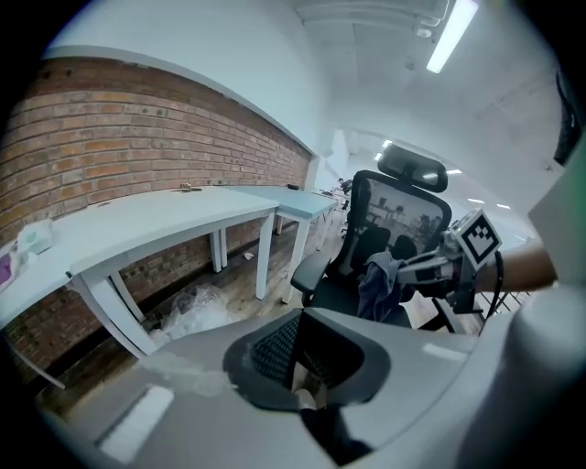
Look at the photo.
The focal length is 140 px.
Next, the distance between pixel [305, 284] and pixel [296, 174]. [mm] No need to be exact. Somewhere around 2180 mm.
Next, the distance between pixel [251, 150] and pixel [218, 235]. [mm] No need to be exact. Somewhere around 842 mm.
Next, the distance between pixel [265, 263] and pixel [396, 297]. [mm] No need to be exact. Somewhere around 790 mm.
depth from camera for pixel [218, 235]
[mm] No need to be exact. 1038 mm or so.
